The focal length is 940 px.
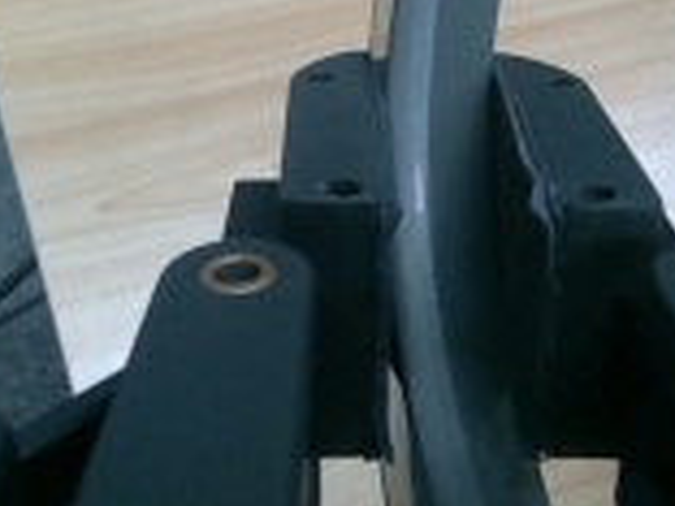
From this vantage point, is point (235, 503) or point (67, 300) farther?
point (67, 300)

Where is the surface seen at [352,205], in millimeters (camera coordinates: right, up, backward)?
(1, 4, -78)

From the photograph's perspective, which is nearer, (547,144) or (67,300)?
(547,144)

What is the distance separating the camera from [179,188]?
1.299ft

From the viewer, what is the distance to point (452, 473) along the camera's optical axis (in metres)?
0.078

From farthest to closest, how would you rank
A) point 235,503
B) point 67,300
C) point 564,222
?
1. point 67,300
2. point 564,222
3. point 235,503

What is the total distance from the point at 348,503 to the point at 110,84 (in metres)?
0.201

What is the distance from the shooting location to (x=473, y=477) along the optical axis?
0.255 feet

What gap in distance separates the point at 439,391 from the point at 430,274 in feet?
0.034

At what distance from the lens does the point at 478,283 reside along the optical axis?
87 millimetres

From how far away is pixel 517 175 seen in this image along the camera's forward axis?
3.32 inches

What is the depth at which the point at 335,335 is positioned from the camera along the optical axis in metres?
0.082

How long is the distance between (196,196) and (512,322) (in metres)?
0.321

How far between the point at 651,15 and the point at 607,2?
0.024 m

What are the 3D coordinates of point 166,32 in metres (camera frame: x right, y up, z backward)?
(-0.077, 0.100, -0.421)

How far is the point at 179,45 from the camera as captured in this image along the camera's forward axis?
0.419 meters

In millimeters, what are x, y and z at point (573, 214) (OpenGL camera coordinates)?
(19, 3, -76)

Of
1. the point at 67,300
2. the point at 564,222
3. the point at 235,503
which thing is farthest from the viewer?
the point at 67,300

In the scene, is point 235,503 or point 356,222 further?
point 356,222

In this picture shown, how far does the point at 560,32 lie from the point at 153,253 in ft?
0.751

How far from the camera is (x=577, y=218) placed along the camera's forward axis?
76 millimetres

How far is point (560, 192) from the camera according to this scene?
7.8 centimetres
